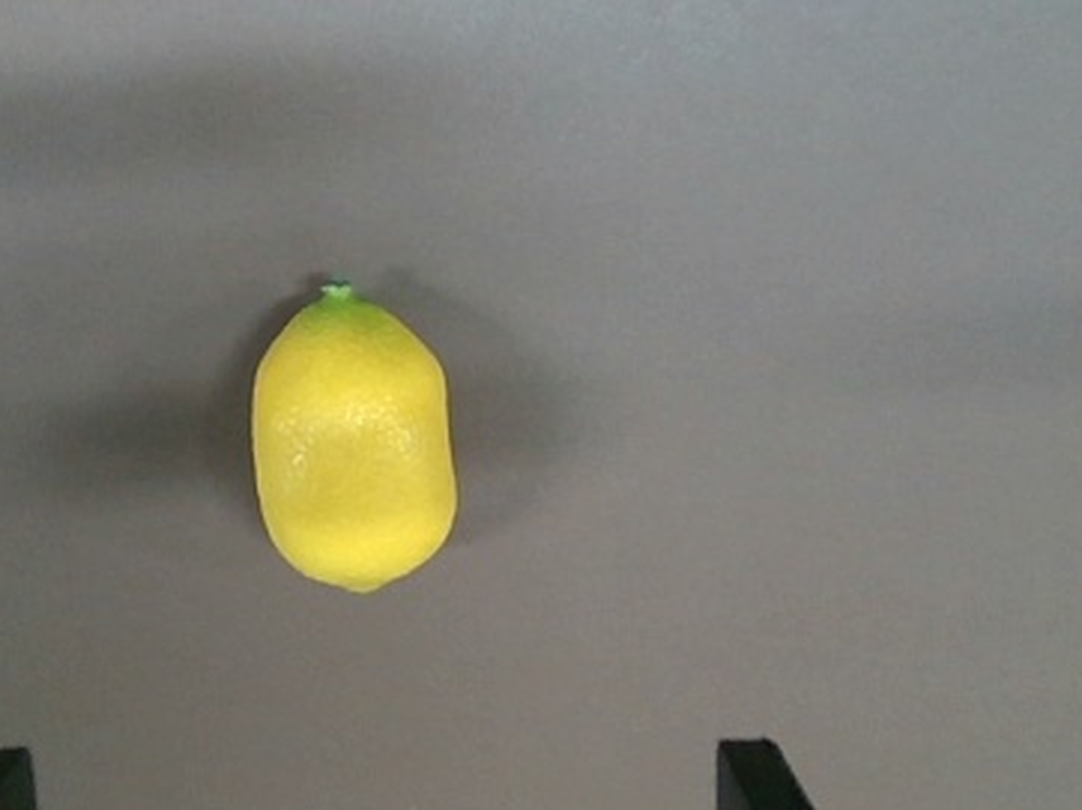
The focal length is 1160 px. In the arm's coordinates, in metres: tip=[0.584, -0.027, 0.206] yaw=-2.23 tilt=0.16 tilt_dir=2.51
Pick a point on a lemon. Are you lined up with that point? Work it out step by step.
Lemon: pixel (351, 393)
Going straight down, the gripper lands at: (407, 393)
Gap right in the picture ≈ -0.015 m
Gap up in the picture ≈ 0.002 m
Picture right, in the arm's axes = (cos(yaw), sin(yaw)) = (cos(-2.23), sin(-2.23)) = (-0.612, -0.790)
Picture up, in the arm's axes = (-sin(yaw), cos(yaw)) = (0.790, -0.612)
Move = gap right × picture right + gap up × picture up = -0.015 × (-0.612, -0.790) + 0.002 × (0.790, -0.612) = (0.011, 0.011) m
Goal = tip + move = (0.584, -0.027) + (0.011, 0.011) = (0.595, -0.016) m
Distance to move = √(0.011² + 0.011²) = 0.016 m
Lined up (within 0.02 m)? 0.016 < 0.02, so yes
